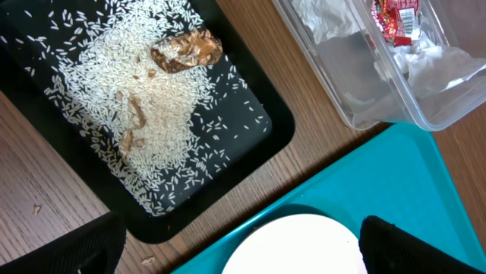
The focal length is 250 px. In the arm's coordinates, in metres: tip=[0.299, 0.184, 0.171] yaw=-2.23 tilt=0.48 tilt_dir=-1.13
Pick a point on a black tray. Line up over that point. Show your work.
Black tray: at (154, 229)
Where the gripper would land: (206, 163)
Error right in the image ≈ -0.053 m
Error up in the image ≈ -0.061 m
Image right, in the arm's axes = (cos(yaw), sin(yaw)) = (cos(-2.23), sin(-2.23)) = (-0.612, -0.790)
Image up, in the arm's axes = (-sin(yaw), cos(yaw)) = (0.790, -0.612)
Move = error right × image right + error up × image up = -0.053 × (-0.612, -0.790) + (-0.061) × (0.790, -0.612) = (-0.016, 0.079) m
New position = tip + move = (0.299, 0.184) + (-0.016, 0.079) = (0.283, 0.263) m
Length of the move = √((-0.016)² + 0.079²) = 0.081 m
Lined up before moving (within 0.02 m)? 0.081 ≥ 0.02, so no
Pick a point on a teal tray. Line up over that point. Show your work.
Teal tray: at (389, 182)
Where the gripper would land: (206, 163)
Error right in the image ≈ 0.234 m
Error up in the image ≈ -0.030 m
Image right, in the arm's axes = (cos(yaw), sin(yaw)) = (cos(-2.23), sin(-2.23)) = (-0.612, -0.790)
Image up, in the arm's axes = (-sin(yaw), cos(yaw)) = (0.790, -0.612)
Move = error right × image right + error up × image up = 0.234 × (-0.612, -0.790) + (-0.030) × (0.790, -0.612) = (-0.167, -0.167) m
New position = tip + move = (0.299, 0.184) + (-0.167, -0.167) = (0.132, 0.017) m
Length of the move = √((-0.167)² + (-0.167)²) = 0.236 m
Lined up before moving (within 0.02 m)? 0.236 ≥ 0.02, so no
